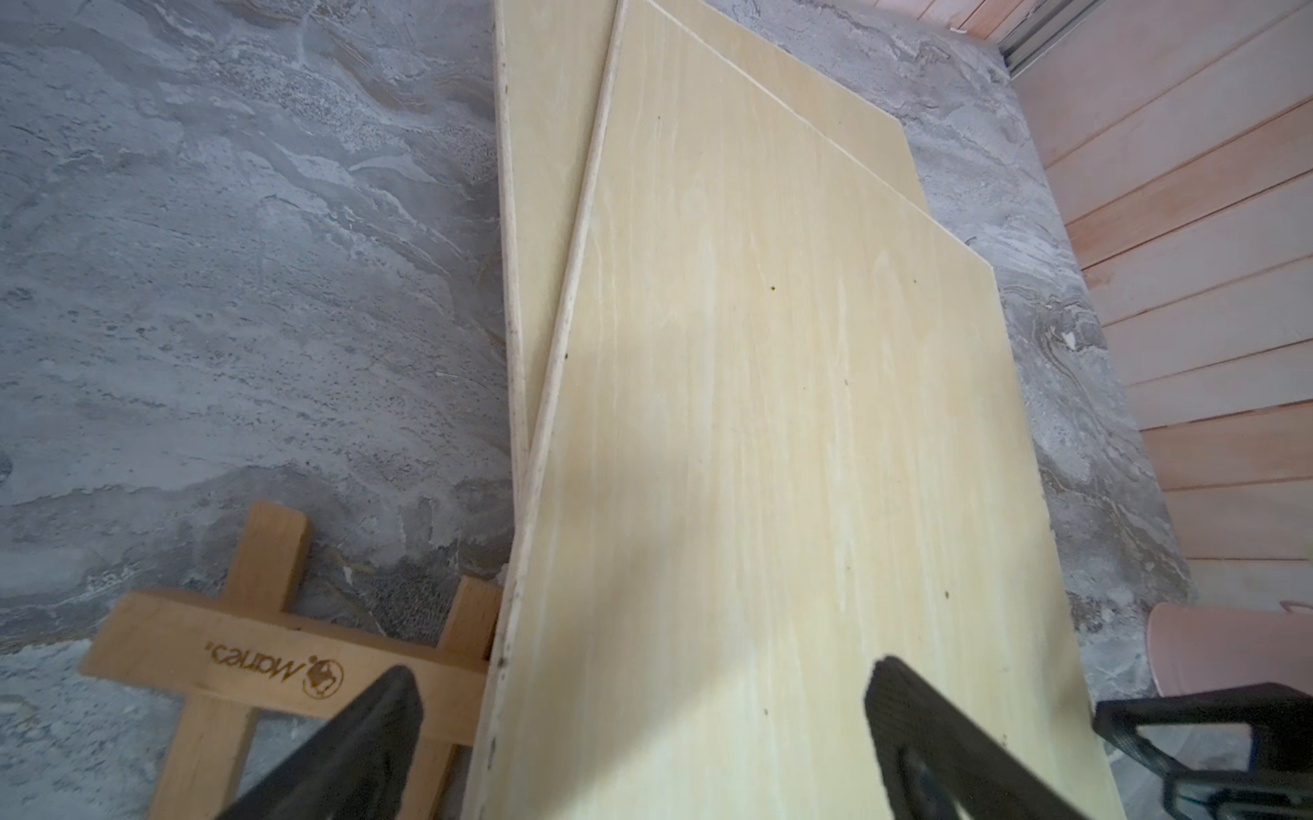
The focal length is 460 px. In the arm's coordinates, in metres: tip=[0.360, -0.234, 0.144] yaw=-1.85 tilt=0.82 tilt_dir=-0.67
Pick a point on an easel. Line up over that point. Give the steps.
Easel: pixel (235, 661)
Where the gripper would land: (605, 655)
Offset right in the image ≈ -0.096 m
Offset up in the image ≈ -0.005 m
Image right, in the arm's axes = (cos(yaw), sin(yaw)) = (cos(-1.85), sin(-1.85)) = (-0.276, -0.961)
Image up, in the arm's axes = (-sin(yaw), cos(yaw)) = (0.961, -0.276)
Move = offset right × image right + offset up × image up = -0.096 × (-0.276, -0.961) + (-0.005) × (0.961, -0.276) = (0.022, 0.094) m
New position = tip + move = (0.360, -0.234) + (0.022, 0.094) = (0.382, -0.140) m
Distance to move = √(0.022² + 0.094²) = 0.097 m
Lined up before the move (within 0.02 m)? 0.097 ≥ 0.02, so no
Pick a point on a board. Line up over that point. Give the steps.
Board: pixel (782, 426)
Where the gripper would land: (605, 655)
Offset right in the image ≈ 0.071 m
Offset up in the image ≈ 0.066 m
Image right, in the arm's axes = (cos(yaw), sin(yaw)) = (cos(-1.85), sin(-1.85)) = (-0.276, -0.961)
Image up, in the arm's axes = (-sin(yaw), cos(yaw)) = (0.961, -0.276)
Move = offset right × image right + offset up × image up = 0.071 × (-0.276, -0.961) + 0.066 × (0.961, -0.276) = (0.044, -0.086) m
New position = tip + move = (0.360, -0.234) + (0.044, -0.086) = (0.404, -0.320) m
Distance to move = √(0.044² + (-0.086)²) = 0.097 m
Lined up before the move (within 0.02 m)? 0.097 ≥ 0.02, so no
